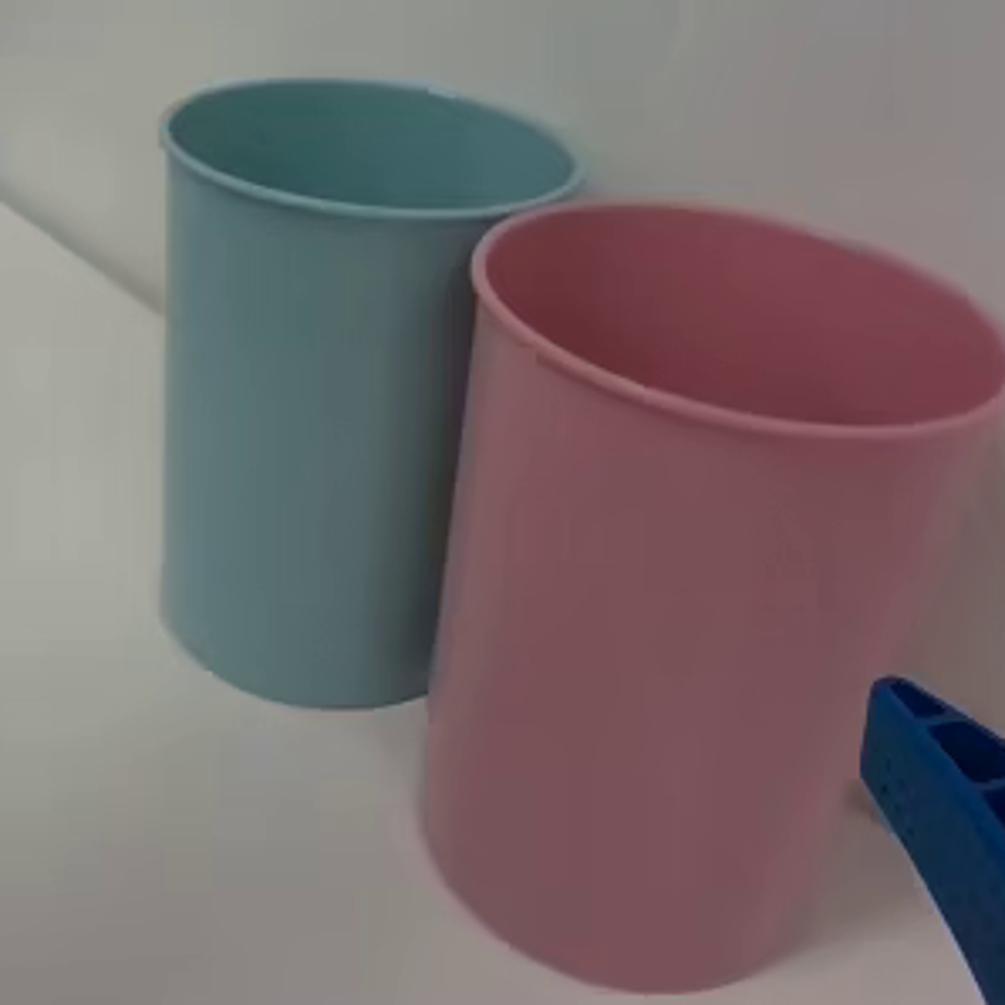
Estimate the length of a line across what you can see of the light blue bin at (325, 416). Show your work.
Physical size: about 26.6 cm
Opposite edges: (370, 82), (370, 706)
Apparent size = 706 - 82 = 624 px
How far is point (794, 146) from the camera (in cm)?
48.5
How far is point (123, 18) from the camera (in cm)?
82.0
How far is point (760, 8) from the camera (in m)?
0.483
